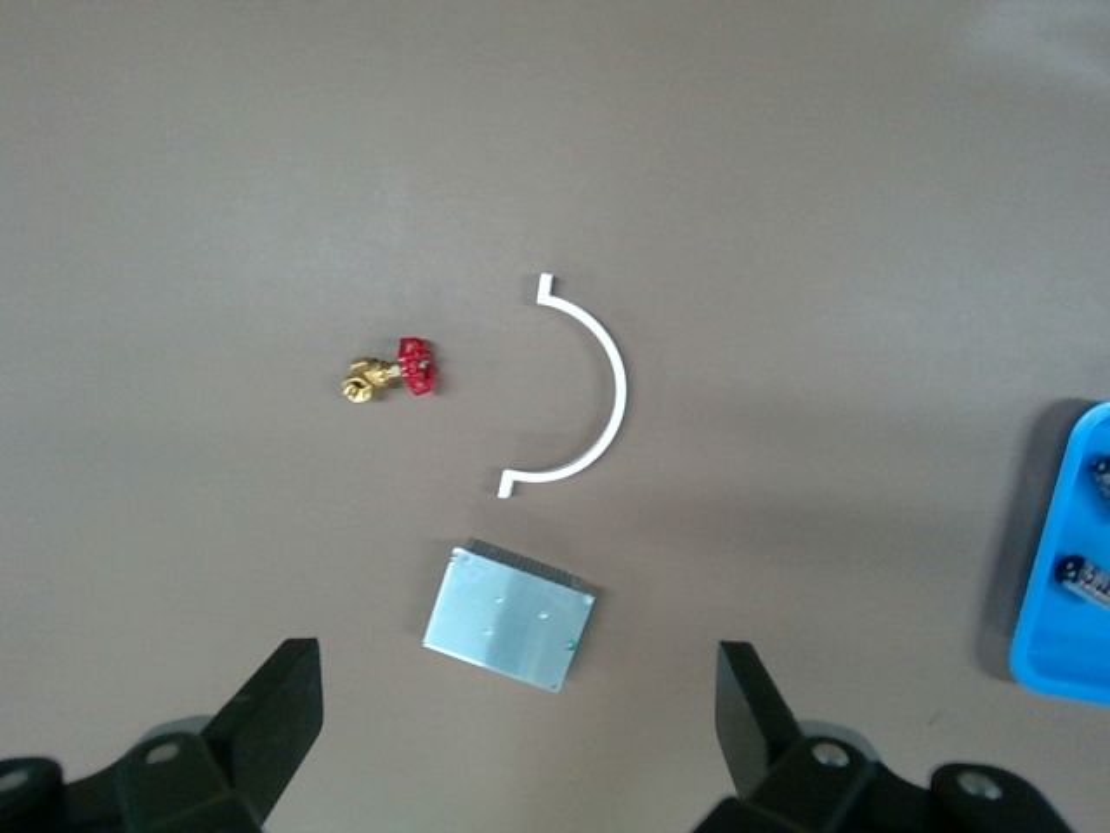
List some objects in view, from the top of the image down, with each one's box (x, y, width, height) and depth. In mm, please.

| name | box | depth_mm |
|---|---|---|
| white curved handle | [498, 272, 130, 226] | 576 |
| brass valve | [343, 337, 94, 66] | 560 |
| blue plastic tray | [1009, 403, 101, 302] | 610 |
| silver metal box | [423, 540, 172, 151] | 595 |

